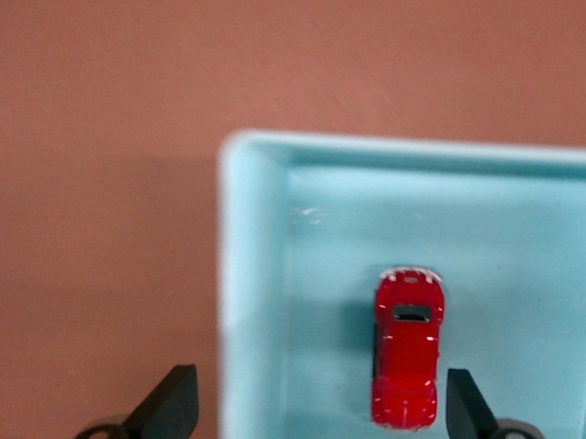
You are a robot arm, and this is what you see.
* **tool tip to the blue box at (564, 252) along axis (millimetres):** 127
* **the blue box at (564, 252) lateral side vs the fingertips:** right
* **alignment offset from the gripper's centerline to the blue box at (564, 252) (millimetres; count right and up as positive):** (156, 26)
